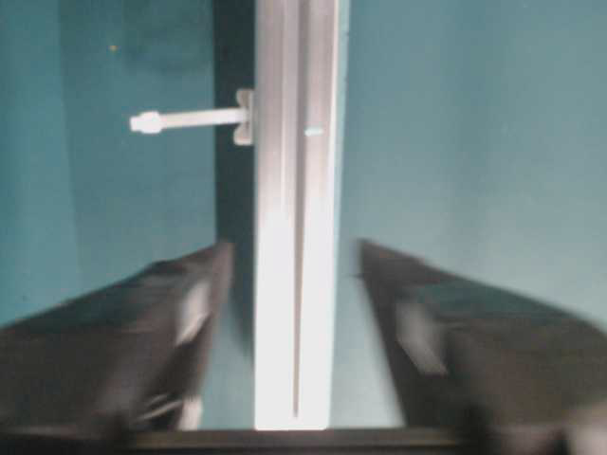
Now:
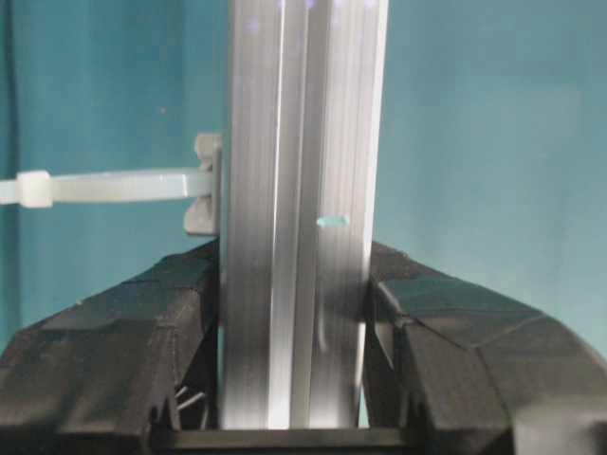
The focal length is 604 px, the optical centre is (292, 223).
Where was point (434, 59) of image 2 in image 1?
[468, 26]
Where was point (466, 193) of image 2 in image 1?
[514, 202]
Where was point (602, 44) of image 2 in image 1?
out of view
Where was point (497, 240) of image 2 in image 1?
[556, 263]
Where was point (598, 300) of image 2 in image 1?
out of view
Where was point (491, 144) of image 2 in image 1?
[545, 137]
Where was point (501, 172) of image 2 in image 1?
[558, 173]
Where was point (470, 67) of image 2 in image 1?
[515, 36]
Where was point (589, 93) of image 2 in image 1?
out of view
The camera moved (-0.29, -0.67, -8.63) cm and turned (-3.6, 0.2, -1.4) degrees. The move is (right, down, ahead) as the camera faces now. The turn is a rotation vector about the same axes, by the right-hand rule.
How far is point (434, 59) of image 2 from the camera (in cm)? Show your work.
Match in image 1: (468, 26)
Lens distortion: small
Corrected for the turn = (468, 26) rotated by (3.6, -0.2, 1.4) degrees = (475, -12)
Parallax in y = -12 - 59 = -71 px
Pixels from centre = -12 - 223 = -235 px
Depth = (focal length × move down - pixels from centre × move ahead) / parallax = (604 × (-0.67) - (-235) × (-8.63)) / (-71) = (-404.68 - 2028.05) / (-71) = -2432.73 / (-71) = 34.3 cm
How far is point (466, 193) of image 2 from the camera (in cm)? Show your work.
Match in image 1: (514, 202)
Lens distortion: small
Corrected for the turn = (514, 202) rotated by (3.6, -0.2, 1.4) degrees = (513, 169)
Parallax in x = 513 - 466 = 47 px
Pixels from centre = 513 - 292 = 221 px
Depth = (focal length × move right - pixels from centre × move ahead) / parallax = (604 × (-0.29) - 221 × (-8.63)) / 47 = (-175.16 - (-1907.23)) / 47 = 1732.07 / 47 = 36.9 cm
